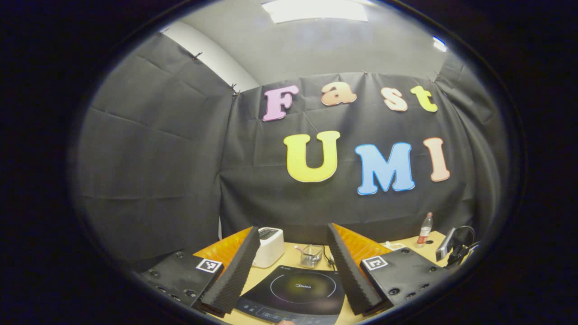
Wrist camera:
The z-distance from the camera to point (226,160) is 105.4 cm.
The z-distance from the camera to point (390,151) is 71.9 cm.
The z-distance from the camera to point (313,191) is 81.7 cm.
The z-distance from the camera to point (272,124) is 102.1 cm.
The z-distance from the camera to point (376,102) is 80.9 cm.
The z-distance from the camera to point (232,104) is 122.0 cm.
